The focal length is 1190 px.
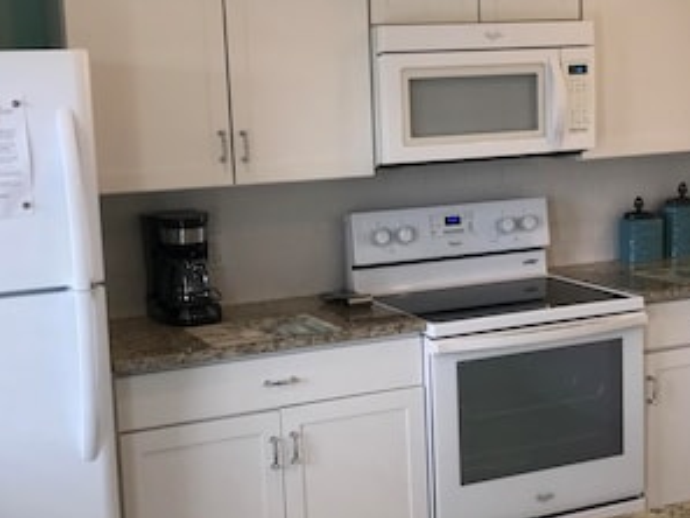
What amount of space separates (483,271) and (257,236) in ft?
2.59

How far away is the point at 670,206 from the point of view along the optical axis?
430 centimetres

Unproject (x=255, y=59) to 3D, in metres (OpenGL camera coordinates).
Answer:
(-0.26, 0.57, -3.43)

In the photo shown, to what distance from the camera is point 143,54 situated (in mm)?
3292

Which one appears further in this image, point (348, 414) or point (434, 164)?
point (434, 164)

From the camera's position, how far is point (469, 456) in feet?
11.3

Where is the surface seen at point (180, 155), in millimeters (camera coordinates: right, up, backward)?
(-460, 291, -3362)

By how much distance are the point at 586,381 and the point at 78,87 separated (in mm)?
1753

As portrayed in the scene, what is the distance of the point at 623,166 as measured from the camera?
170 inches

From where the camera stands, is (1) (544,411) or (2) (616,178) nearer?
(1) (544,411)

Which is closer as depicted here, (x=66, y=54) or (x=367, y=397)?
(x=66, y=54)

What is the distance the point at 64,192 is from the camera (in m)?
2.77

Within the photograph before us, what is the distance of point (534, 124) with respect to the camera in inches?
149

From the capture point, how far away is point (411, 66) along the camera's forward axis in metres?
3.55

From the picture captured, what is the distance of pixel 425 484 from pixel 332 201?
0.98 m

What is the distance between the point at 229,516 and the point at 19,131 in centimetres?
118

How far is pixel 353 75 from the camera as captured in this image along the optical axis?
355 cm

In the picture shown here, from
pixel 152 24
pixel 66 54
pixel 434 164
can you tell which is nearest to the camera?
pixel 66 54

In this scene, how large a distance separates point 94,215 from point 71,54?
37cm

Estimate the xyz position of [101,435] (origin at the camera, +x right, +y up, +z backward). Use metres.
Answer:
(-0.58, -0.42, -2.86)

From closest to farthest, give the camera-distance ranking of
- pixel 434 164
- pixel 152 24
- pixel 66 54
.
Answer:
pixel 66 54 → pixel 152 24 → pixel 434 164

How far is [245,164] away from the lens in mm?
3444

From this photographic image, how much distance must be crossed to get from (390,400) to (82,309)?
0.99 m
